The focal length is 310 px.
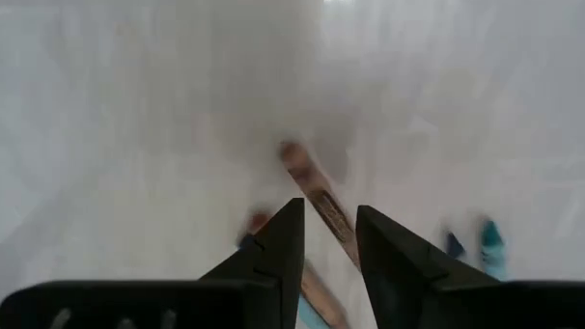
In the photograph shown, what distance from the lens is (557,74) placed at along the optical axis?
114 mm

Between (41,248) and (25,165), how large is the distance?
0.035 meters

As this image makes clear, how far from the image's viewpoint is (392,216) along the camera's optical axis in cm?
13.2

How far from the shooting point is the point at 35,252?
120mm

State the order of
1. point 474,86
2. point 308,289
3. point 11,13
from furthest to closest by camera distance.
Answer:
1. point 308,289
2. point 474,86
3. point 11,13

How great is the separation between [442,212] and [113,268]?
14.0 cm

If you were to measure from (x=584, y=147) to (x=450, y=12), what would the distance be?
90 millimetres

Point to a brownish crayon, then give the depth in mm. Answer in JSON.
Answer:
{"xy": [314, 193], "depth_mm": 123}

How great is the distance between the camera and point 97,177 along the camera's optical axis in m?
0.111

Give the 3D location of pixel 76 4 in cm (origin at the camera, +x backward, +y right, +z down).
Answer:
(-9.0, -6.1, -4.5)

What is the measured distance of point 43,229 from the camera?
0.383ft

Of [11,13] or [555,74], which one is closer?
[11,13]

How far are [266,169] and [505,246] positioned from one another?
4.86 inches

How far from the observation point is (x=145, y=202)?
0.117m

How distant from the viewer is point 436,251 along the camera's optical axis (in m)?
0.069

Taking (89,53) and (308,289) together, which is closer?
(89,53)

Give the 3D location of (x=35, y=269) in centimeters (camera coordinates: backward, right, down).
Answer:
(-12.3, -10.0, 4.1)

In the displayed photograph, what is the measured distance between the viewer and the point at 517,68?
0.364 ft
